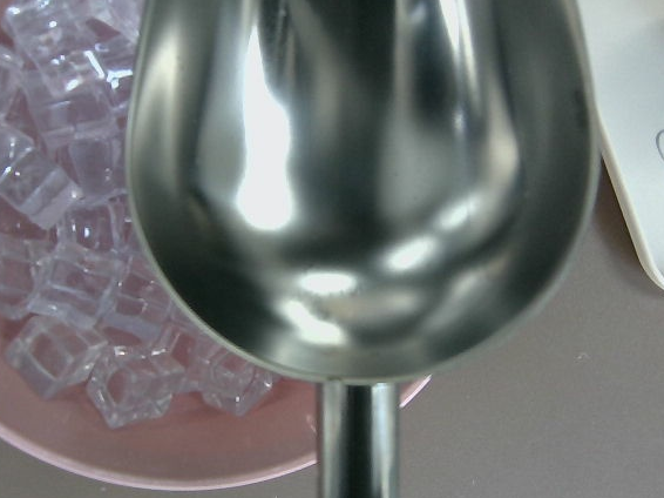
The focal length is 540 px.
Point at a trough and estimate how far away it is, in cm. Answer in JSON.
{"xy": [361, 156], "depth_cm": 13.3}
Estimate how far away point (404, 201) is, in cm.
13.2
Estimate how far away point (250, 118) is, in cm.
13.2
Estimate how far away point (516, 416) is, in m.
0.281
